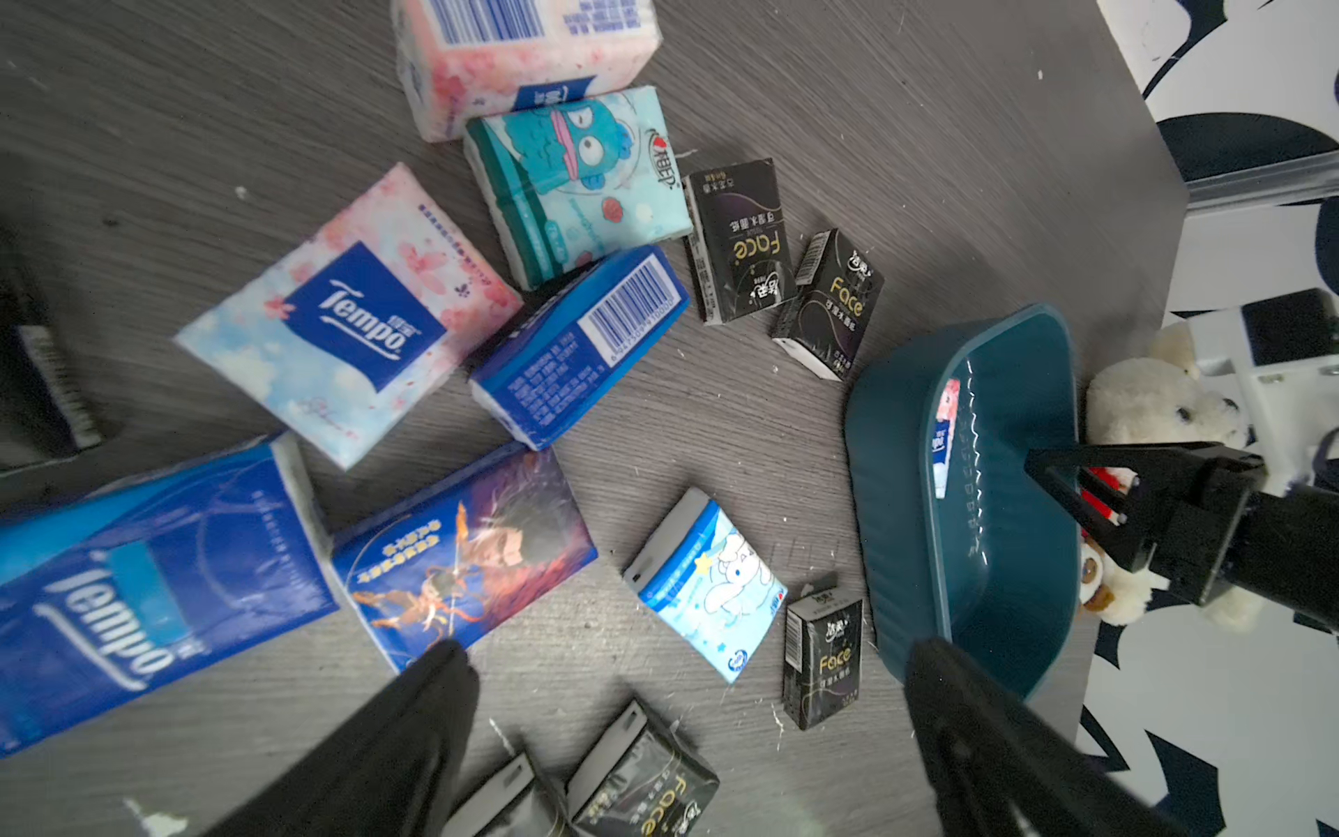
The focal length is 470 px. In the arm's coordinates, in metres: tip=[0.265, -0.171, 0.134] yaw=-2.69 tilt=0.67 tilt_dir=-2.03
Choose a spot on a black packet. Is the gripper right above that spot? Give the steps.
Black packet: pixel (644, 786)
Spot straight below the gripper: (548, 532)
Offset right in the image ≈ 0.044 m
Offset up in the image ≈ -0.120 m
Image right, in the arm's axes = (cos(yaw), sin(yaw)) = (cos(-2.69), sin(-2.69)) = (-0.900, -0.436)
Image up, in the arm's axes = (-sin(yaw), cos(yaw)) = (0.436, -0.900)
Move = offset right × image right + offset up × image up = 0.044 × (-0.900, -0.436) + (-0.120) × (0.436, -0.900) = (-0.092, 0.089) m
Goal = tip + move = (0.265, -0.171) + (-0.092, 0.089) = (0.173, -0.082) m
Distance to move = √((-0.092)² + 0.089²) = 0.128 m
Lined up (within 0.02 m)? 0.128 ≥ 0.02, so no
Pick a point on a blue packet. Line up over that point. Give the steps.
Blue packet: pixel (565, 358)
Spot straight below the gripper: (548, 532)
Offset right in the image ≈ 0.000 m
Offset up in the image ≈ 0.060 m
Image right, in the arm's axes = (cos(yaw), sin(yaw)) = (cos(-2.69), sin(-2.69)) = (-0.900, -0.436)
Image up, in the arm's axes = (-sin(yaw), cos(yaw)) = (0.436, -0.900)
Move = offset right × image right + offset up × image up = 0.000 × (-0.900, -0.436) + 0.060 × (0.436, -0.900) = (0.026, -0.054) m
Goal = tip + move = (0.265, -0.171) + (0.026, -0.054) = (0.291, -0.225) m
Distance to move = √(0.026² + (-0.054)²) = 0.060 m
Lined up before moving (within 0.02 m)? 0.060 ≥ 0.02, so no
